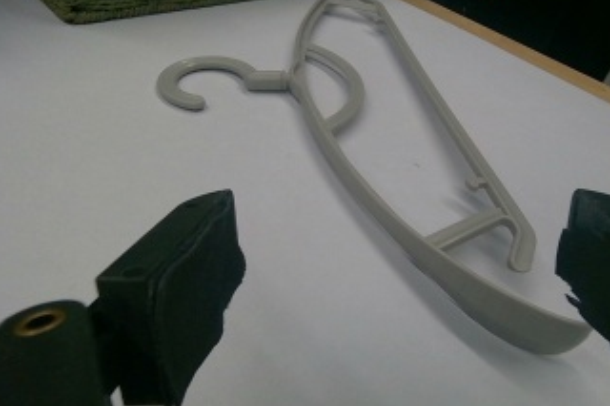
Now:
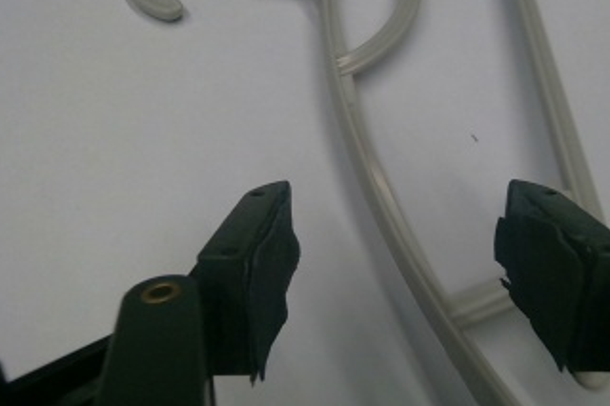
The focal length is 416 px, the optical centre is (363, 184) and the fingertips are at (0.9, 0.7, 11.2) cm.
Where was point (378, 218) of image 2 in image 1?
[367, 208]
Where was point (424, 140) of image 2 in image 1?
[385, 167]
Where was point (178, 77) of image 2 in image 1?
[208, 141]
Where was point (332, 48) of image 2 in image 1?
[315, 114]
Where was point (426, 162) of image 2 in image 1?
[390, 179]
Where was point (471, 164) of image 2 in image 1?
[419, 178]
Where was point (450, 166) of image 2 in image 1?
[406, 180]
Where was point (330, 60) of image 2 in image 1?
[314, 121]
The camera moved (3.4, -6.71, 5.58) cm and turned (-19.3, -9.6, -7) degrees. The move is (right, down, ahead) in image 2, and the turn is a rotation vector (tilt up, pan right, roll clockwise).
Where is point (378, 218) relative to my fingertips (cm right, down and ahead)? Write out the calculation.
Same point in image 1: (367, 208)
Lens distortion: small
Corrected for the turn = (367, 208) rotated by (19.3, 9.6, 7) degrees = (445, 69)
Disparity in y = 69 - 218 = -149 px
Pixels from centre = 69 - 184 = -115 px
Depth = (focal length * move down - pixels from centre * move ahead) / disparity = (416 * (-6.71) - (-115) * 5.58) / (-149) = (-2791.36 - (-641.7)) / (-149) = -2149.66 / (-149) = 14.4 cm
Right of the camera = (x - centre x) * depth / focal length = (378 - 363) * 14.4 / 416 = 0.5 cm
Down from the camera = (y - centre y) * depth / focal length = (218 - 184) * 14.4 / 416 = 1.2 cm
Offset = (right, down, depth) - fingertips = (0.5, 1.2, 14.4) - (0.9, 0.7, 11.2) = (-0.4, 0.5, 3.2) cm
Is that point where the fingertips would close? no
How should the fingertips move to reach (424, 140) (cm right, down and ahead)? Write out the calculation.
Same point in image 1: (385, 167)
Lens distortion: small
Corrected for the turn = (385, 167) rotated by (19.3, 9.6, 7) degrees = (472, 24)
Disparity in y = 24 - 140 = -116 px
Pixels from centre = 24 - 184 = -160 px
Depth = (focal length * move down - pixels from centre * move ahead) / disparity = (416 * (-6.71) - (-160) * 5.58) / (-116) = (-2791.36 - (-892.8)) / (-116) = -1898.56 / (-116) = 16.4 cm
Right of the camera = (x - centre x) * depth / focal length = (424 - 363) * 16.4 / 416 = 2.4 cm
Down from the camera = (y - centre y) * depth / focal length = (140 - 184) * 16.4 / 416 = -1.7 cm
Offset = (right, down, depth) - fingertips = (2.4, -1.7, 16.4) - (0.9, 0.7, 11.2) = (1.5, -2.4, 5.2) cm
Is that point where the fingertips would close? no
